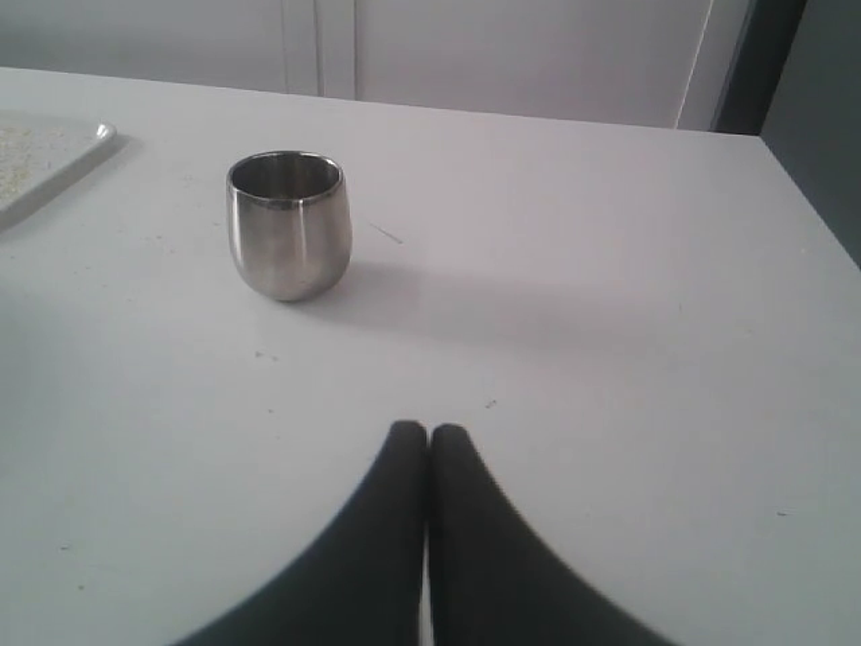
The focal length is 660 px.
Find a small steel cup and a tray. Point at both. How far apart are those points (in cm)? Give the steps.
Small steel cup: at (289, 226), depth ≈ 36.9 cm
Tray: at (54, 155), depth ≈ 55.9 cm
Difference in the image plane ≈ 24.8 cm
Depth difference = 55.9 − 36.9 = 19.0 cm
Straight-line distance = √(difference in the image plane² + depth difference²) = √(24.8² + 19.0²) = 31.2 cm
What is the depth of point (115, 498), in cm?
30.8
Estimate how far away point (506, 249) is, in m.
0.480
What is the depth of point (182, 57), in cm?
115.8
